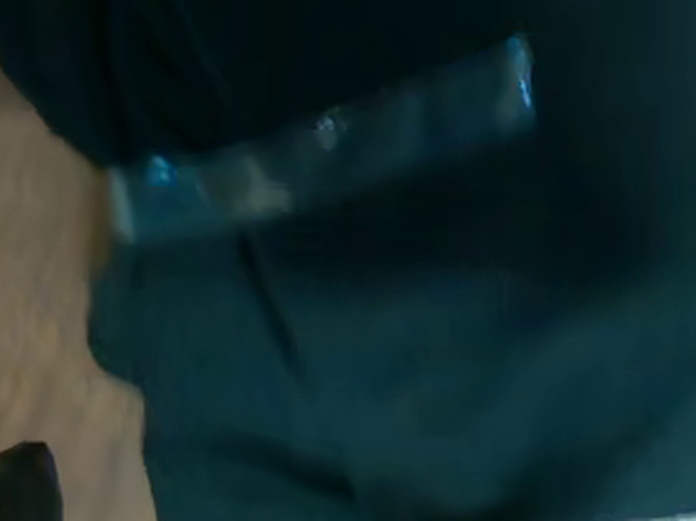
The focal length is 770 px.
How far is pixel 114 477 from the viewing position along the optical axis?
0.197m

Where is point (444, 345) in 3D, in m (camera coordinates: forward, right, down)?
(0.135, 0.017, 0.015)

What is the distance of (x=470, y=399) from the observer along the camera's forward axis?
0.137 m

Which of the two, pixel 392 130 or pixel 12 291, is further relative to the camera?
pixel 12 291

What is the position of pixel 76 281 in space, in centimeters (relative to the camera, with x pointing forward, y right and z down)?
(18.7, -6.2, 0.5)

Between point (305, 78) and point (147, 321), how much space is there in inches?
2.26

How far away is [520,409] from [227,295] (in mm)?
57

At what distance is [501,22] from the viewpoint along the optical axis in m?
0.122

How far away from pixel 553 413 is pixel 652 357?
0.020 meters

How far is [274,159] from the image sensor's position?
13.0cm

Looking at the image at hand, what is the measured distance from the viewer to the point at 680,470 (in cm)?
13.4

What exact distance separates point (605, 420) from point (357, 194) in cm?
6.0

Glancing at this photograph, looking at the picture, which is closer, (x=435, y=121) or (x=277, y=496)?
(x=435, y=121)

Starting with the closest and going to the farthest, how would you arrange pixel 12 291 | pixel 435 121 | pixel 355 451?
pixel 435 121
pixel 355 451
pixel 12 291

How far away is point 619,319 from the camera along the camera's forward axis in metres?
0.130

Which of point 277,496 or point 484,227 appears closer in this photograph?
point 484,227

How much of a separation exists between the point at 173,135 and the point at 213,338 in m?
0.039

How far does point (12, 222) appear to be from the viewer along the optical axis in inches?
7.31

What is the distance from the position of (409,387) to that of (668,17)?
8.0 centimetres

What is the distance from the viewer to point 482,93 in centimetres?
12.4

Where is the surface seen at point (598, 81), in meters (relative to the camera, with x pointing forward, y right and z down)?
(0.125, 0.042, -0.030)

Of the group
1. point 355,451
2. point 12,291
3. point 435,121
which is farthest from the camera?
point 12,291

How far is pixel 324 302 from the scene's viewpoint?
137mm
